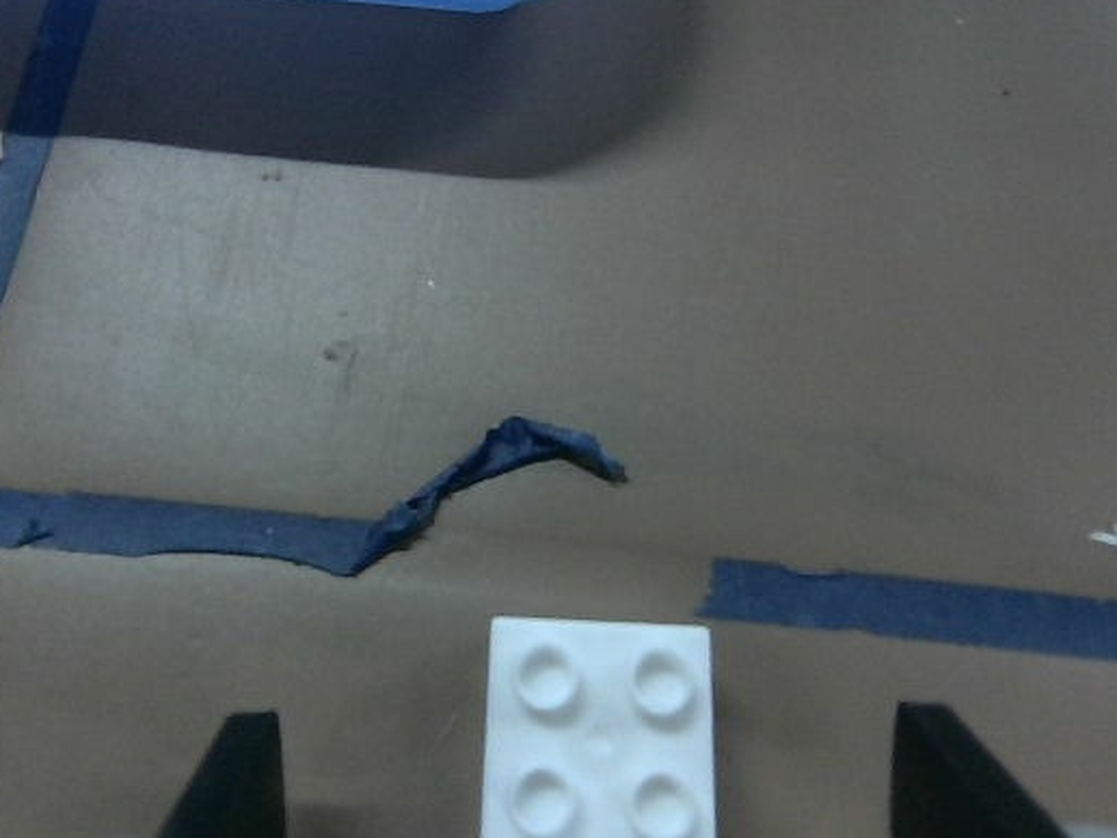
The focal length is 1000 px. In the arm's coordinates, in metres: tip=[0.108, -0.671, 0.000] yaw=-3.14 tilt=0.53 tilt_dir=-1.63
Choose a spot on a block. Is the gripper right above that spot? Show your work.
Block: at (599, 739)
Spot straight below the gripper: (581, 733)
Error right in the image: about 0.000 m
Error up in the image: about -0.003 m
Image right, in the arm's axes = (cos(yaw), sin(yaw)) = (cos(-3.14), sin(-3.14)) = (-1.000, -0.002)
Image up, in the arm's axes = (-sin(yaw), cos(yaw)) = (0.002, -1.000)
Move = error right * image right + error up * image up = 0.000 * (-1.000, -0.002) + (-0.003) * (0.002, -1.000) = (0.000, 0.003) m
Target = tip + move = (0.108, -0.671) + (0.000, 0.003) = (0.108, -0.668) m
Length of the move = sqrt(0.000^2 + 0.003^2) = 0.003 m
Lined up (within 0.02 m)? 0.003 < 0.02, so yes
